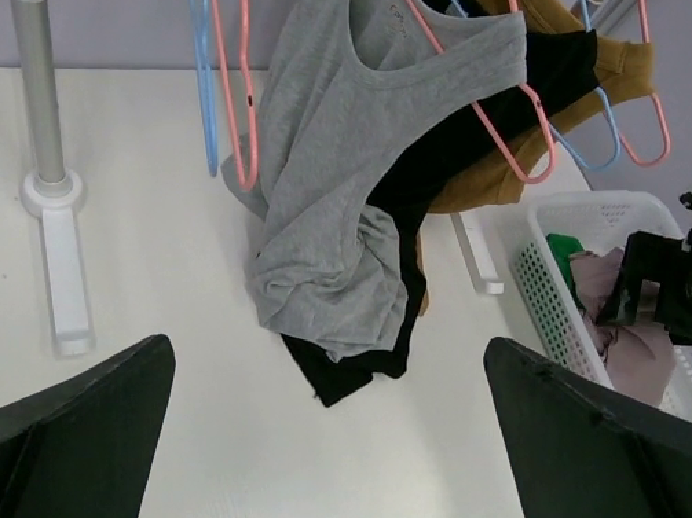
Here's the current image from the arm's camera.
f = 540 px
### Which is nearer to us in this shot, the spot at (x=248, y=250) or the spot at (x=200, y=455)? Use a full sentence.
Of the spot at (x=248, y=250) and the spot at (x=200, y=455), the shallower in depth is the spot at (x=200, y=455).

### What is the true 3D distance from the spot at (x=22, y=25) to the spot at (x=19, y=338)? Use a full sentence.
The straight-line distance between the spot at (x=22, y=25) and the spot at (x=19, y=338) is 28.1 cm.

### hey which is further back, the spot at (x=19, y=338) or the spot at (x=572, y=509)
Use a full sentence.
Of the spot at (x=19, y=338) and the spot at (x=572, y=509), the one with the larger depth is the spot at (x=19, y=338).

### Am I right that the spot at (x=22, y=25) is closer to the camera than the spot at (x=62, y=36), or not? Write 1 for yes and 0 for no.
1

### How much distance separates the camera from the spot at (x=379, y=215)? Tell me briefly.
The spot at (x=379, y=215) sits 62.3 cm from the camera.

